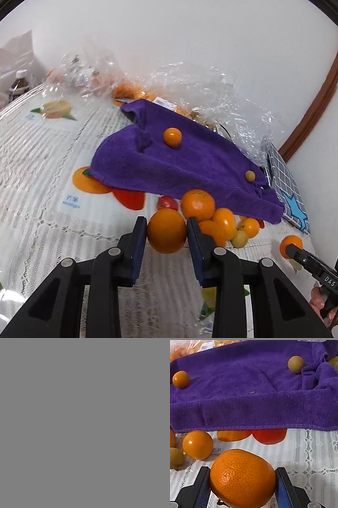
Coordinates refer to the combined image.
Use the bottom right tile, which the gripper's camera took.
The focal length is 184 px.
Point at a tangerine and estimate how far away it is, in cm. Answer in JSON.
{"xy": [242, 479], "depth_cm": 9.9}
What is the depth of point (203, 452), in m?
0.18
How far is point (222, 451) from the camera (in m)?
0.20
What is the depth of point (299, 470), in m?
0.15
